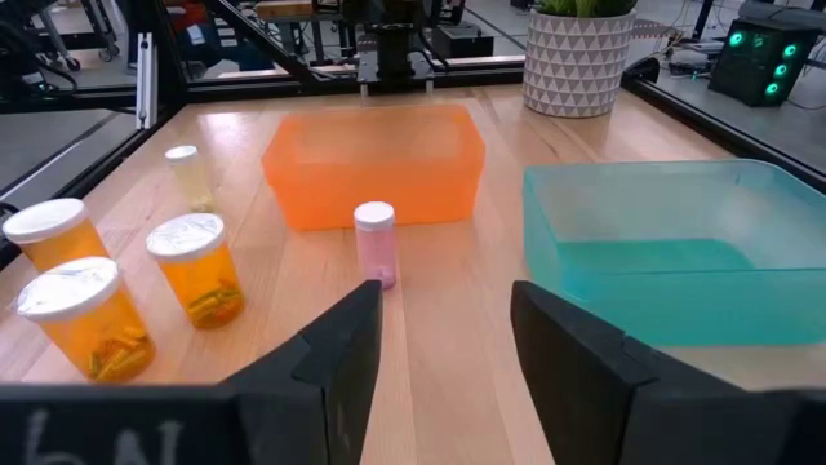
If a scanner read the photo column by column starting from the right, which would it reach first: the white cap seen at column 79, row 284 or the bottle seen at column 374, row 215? The bottle.
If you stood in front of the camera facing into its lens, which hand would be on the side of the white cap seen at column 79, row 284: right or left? Right.
